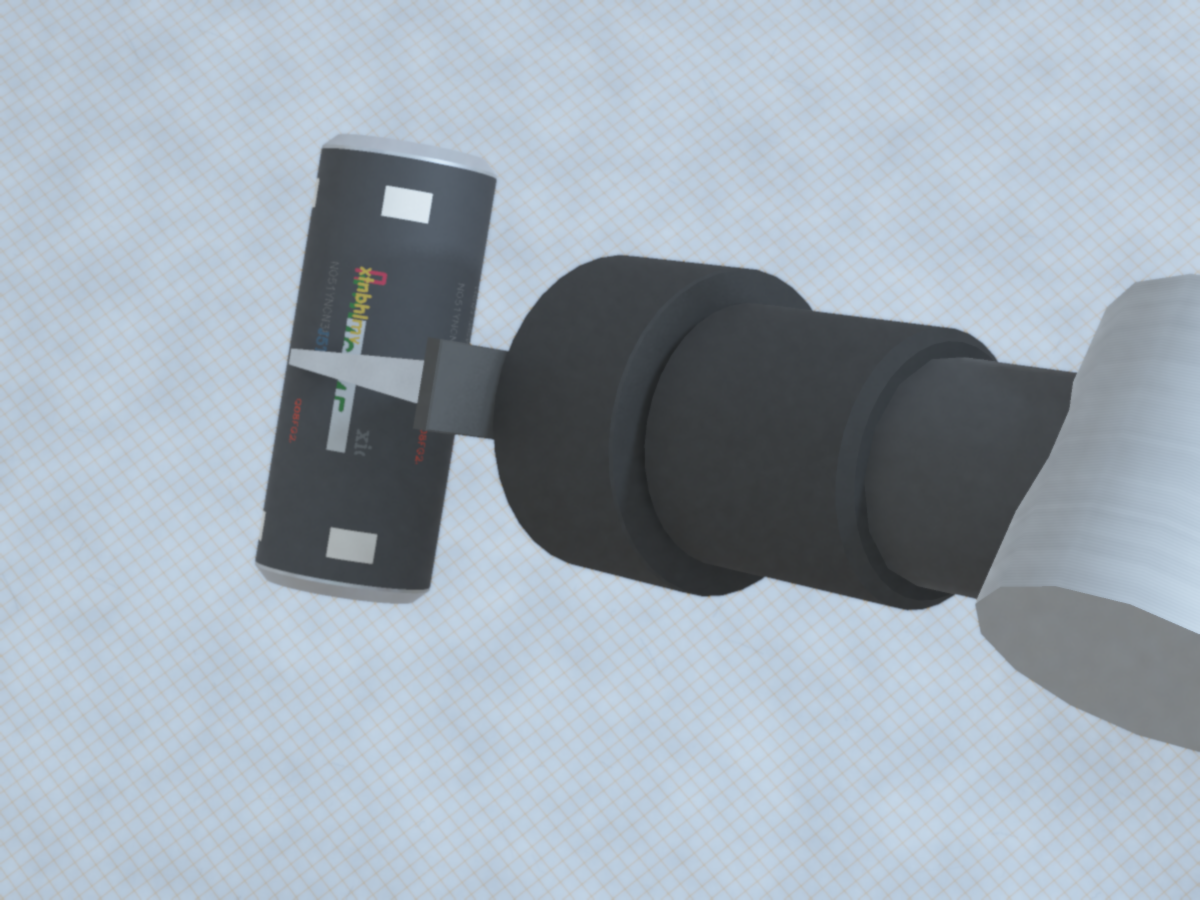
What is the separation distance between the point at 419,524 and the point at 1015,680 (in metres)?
1.007

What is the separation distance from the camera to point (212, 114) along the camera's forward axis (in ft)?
5.997

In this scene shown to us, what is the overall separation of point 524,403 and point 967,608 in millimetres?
1100

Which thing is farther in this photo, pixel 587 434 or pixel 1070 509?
pixel 587 434

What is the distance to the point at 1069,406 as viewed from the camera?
51.1cm

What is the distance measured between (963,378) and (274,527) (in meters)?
0.243

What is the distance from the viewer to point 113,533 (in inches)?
66.78

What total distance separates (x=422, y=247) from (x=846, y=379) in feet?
0.607

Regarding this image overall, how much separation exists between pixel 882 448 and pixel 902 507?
0.014m

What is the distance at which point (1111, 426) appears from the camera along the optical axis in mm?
490

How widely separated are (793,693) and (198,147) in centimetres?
61.8

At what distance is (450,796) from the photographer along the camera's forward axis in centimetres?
161.7

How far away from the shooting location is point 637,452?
0.586m

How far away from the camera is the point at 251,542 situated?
1.691 m

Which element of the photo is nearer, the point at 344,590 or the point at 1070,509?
the point at 1070,509

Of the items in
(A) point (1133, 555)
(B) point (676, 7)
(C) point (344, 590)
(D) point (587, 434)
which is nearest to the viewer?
(A) point (1133, 555)

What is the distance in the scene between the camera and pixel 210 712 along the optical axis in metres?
1.643

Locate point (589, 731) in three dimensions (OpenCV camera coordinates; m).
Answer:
(-0.007, 0.192, 1.632)

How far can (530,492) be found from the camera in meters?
0.608

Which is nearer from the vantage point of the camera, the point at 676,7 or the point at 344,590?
the point at 344,590

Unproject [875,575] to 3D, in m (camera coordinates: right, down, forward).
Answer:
(0.063, 0.029, 0.548)

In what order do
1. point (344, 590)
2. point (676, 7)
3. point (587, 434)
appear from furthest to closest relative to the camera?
point (676, 7) > point (344, 590) > point (587, 434)

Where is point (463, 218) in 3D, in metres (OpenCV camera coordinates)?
(-0.040, -0.067, 0.696)
